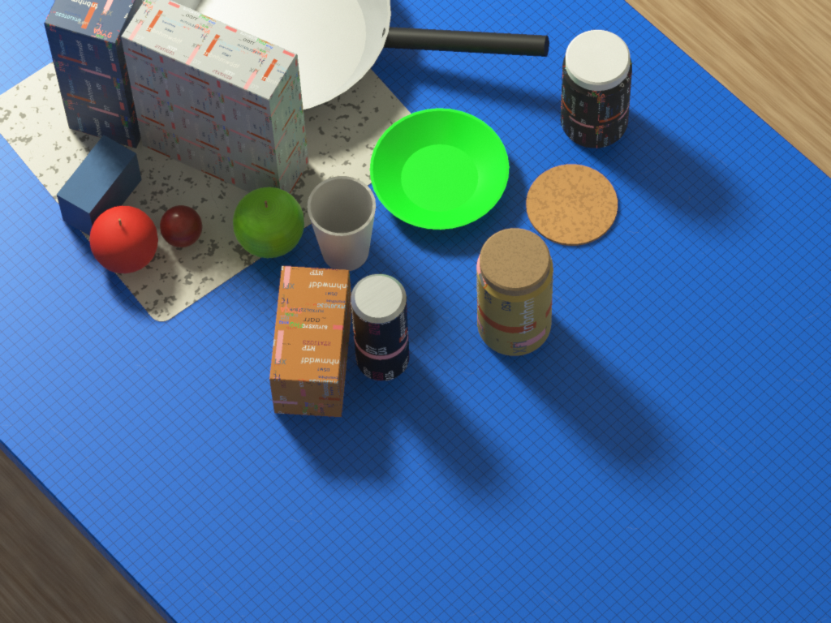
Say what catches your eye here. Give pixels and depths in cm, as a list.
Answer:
- block (99, 184): 311.1 cm
- jar (596, 89): 307.8 cm

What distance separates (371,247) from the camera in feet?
10.285

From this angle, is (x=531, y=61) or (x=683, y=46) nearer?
(x=531, y=61)

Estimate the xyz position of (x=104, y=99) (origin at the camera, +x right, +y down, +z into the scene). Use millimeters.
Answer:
(-313, -213, 3120)

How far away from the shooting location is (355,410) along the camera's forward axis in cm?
305.3

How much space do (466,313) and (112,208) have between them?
369 millimetres

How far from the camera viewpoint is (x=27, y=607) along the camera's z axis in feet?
12.099

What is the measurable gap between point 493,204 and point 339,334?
0.235 m

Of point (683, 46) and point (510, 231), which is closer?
point (510, 231)

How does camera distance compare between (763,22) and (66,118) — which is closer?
(66,118)

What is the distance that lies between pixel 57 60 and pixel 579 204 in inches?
21.44

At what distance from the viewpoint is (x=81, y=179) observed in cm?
311.4

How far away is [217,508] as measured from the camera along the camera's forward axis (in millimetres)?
3008

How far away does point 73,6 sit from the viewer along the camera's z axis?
3032 millimetres

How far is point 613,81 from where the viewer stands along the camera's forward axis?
3071 mm

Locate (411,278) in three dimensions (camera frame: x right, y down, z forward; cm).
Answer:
(-0.4, -3.3, 311.8)

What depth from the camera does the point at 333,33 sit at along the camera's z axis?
3246 mm

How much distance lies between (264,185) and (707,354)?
1.561 feet
